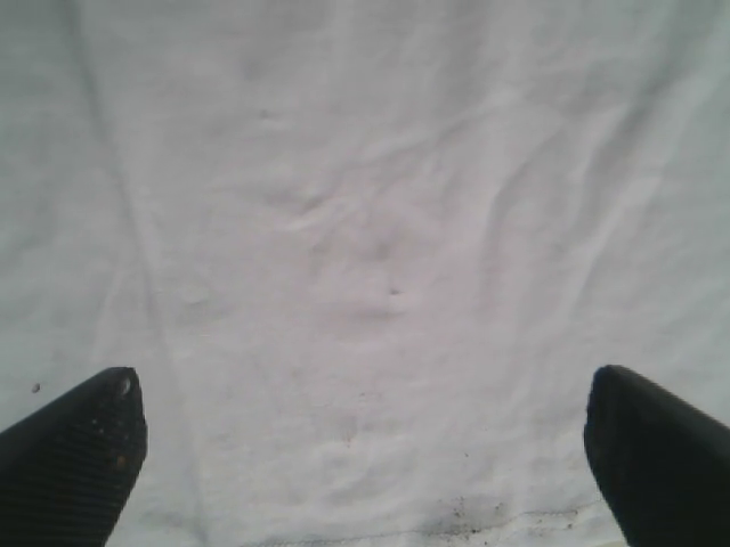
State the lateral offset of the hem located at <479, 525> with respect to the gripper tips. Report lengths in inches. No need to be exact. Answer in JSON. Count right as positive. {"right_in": 2}
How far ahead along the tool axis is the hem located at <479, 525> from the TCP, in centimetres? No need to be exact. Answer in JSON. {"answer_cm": 8}
